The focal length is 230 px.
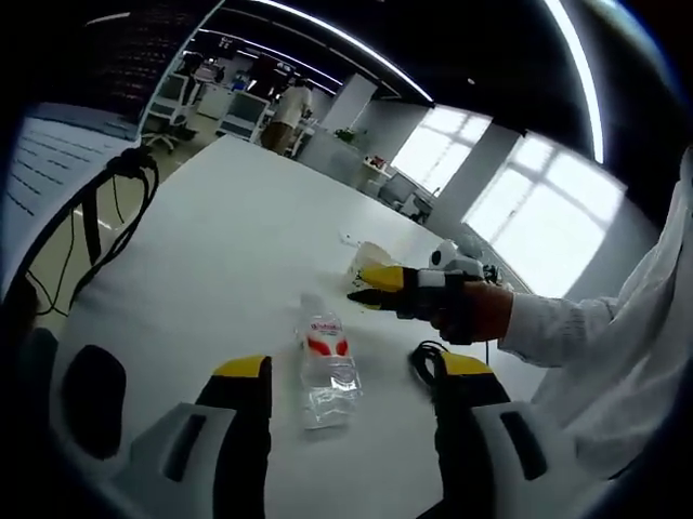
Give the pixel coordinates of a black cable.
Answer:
(422, 357)

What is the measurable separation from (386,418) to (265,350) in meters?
0.172

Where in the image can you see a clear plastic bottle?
(325, 368)

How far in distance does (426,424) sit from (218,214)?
491mm

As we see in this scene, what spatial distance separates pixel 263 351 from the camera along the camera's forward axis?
0.746ft

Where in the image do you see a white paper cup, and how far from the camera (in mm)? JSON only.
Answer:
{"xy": [368, 256], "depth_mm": 394}

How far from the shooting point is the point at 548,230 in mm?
1864

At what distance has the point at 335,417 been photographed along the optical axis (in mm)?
189

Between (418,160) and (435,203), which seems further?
(418,160)

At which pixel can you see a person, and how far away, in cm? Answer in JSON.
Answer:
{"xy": [287, 108], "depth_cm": 218.5}

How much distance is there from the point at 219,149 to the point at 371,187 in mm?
2884

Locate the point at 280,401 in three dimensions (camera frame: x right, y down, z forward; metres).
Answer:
(-0.074, 0.148, 0.190)

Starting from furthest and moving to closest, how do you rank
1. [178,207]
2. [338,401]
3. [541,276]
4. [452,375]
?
1. [541,276]
2. [178,207]
3. [338,401]
4. [452,375]

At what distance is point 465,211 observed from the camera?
2.855 metres

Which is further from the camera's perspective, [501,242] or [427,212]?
[427,212]

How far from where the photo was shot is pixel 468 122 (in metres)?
3.122

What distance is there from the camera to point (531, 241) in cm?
203.8

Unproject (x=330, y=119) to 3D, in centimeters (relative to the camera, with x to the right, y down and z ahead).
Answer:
(-58.3, -351.7, 504.6)

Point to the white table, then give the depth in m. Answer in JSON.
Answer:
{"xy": [238, 216], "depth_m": 0.400}

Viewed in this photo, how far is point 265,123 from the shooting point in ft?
7.928

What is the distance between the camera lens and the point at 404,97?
15.117 ft

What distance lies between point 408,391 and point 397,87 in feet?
19.493
